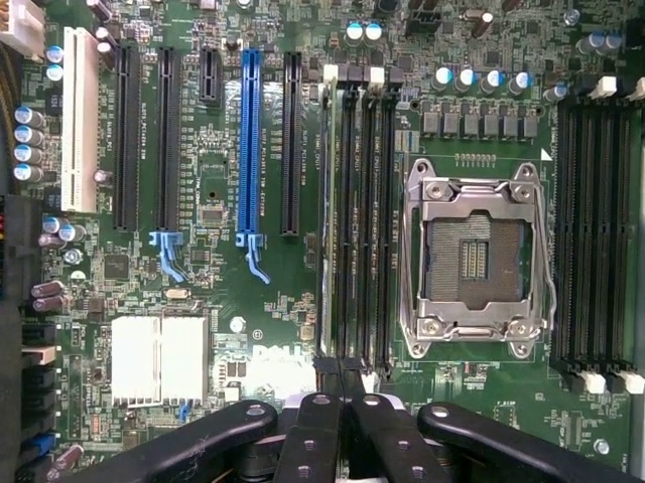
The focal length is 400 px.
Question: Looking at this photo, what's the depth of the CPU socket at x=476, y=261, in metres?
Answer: 0.205m

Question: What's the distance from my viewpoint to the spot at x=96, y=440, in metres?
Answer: 0.201m

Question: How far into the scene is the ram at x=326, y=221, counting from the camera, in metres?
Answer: 0.203m

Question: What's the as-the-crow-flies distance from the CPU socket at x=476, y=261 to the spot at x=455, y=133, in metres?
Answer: 0.067m

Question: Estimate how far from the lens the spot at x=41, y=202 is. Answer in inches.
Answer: 7.6in

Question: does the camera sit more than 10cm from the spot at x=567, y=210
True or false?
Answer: True

